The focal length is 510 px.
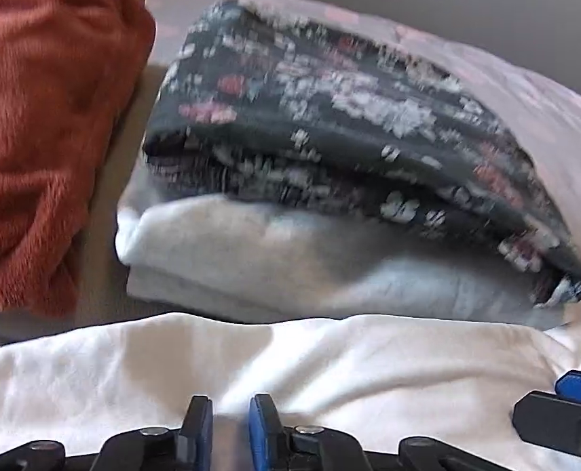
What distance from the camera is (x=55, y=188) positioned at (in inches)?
9.13

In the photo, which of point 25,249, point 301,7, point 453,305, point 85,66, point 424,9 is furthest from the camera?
point 424,9

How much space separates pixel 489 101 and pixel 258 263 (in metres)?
0.736

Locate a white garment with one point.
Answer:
[297, 367]

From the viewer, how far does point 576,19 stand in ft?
5.156

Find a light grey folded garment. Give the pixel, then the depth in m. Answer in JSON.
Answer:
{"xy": [297, 265], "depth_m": 0.240}

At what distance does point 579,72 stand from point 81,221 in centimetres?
200.3

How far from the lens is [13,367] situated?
0.125 m

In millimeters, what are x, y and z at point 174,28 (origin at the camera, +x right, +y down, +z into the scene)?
(-184, -351, 783)

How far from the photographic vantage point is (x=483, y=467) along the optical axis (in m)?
0.086

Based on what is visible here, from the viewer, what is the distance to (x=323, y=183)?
227mm

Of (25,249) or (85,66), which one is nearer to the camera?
(25,249)

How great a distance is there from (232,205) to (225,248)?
0.021 meters

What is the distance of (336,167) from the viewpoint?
22.5cm

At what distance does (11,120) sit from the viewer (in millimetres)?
245

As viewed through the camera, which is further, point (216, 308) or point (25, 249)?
point (216, 308)

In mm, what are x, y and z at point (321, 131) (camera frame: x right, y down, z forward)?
(14, -47, 226)

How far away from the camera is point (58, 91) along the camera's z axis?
269 mm
